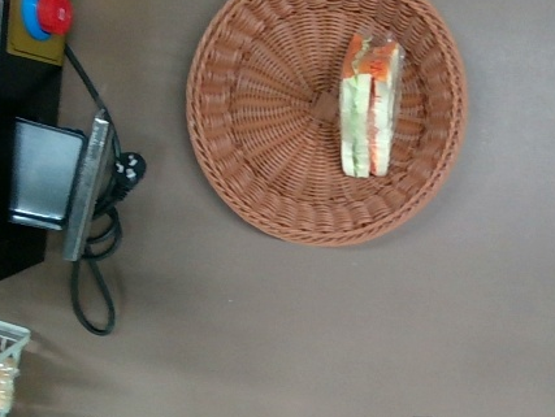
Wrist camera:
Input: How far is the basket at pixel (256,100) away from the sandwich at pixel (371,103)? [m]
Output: 0.157 m
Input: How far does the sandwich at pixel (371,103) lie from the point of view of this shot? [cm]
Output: 46.2 cm
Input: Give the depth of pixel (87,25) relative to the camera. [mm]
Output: 592 mm
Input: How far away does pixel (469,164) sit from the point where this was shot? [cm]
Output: 56.9 cm
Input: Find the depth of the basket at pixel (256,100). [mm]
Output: 573 mm
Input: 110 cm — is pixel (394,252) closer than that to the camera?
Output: yes
